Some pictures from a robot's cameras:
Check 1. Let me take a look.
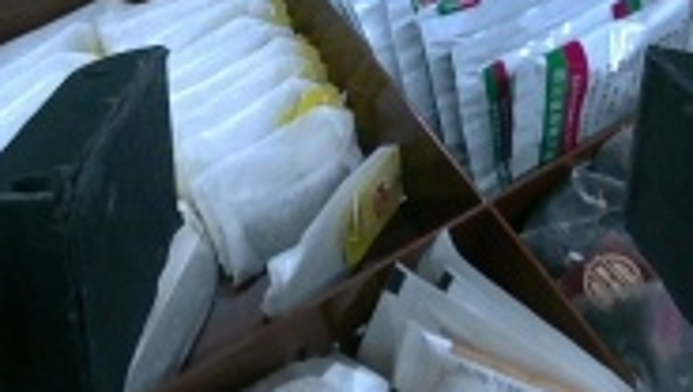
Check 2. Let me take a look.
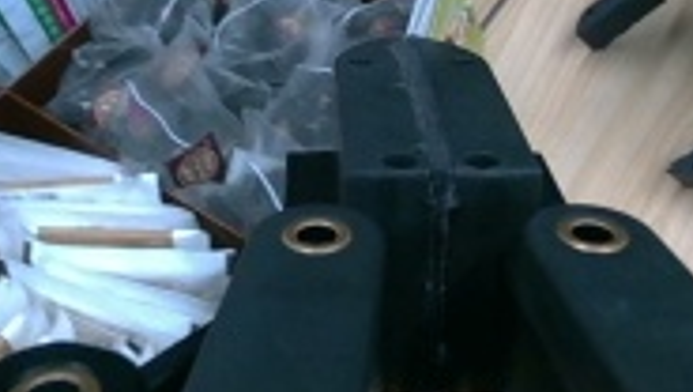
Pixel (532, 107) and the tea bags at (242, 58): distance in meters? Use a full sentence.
The vector from pixel (532, 107) to the tea bags at (242, 58) has a length of 0.143 metres.

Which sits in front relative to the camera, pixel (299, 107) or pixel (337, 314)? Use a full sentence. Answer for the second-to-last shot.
In the comparison between pixel (299, 107) and pixel (337, 314), the closer to the camera is pixel (337, 314).

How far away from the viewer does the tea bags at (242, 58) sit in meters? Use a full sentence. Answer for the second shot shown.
The distance from the camera to the tea bags at (242, 58) is 0.289 metres.

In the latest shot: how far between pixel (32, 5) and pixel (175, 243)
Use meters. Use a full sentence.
Pixel (175, 243) lies at a distance from pixel (32, 5) of about 0.116 metres.

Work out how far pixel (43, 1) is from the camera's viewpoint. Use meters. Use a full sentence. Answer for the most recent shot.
The image puts pixel (43, 1) at a depth of 0.309 metres.

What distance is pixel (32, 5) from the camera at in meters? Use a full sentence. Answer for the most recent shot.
Relative to the camera, pixel (32, 5) sits at a depth of 0.306 metres.

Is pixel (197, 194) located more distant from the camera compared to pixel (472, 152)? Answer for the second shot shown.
yes

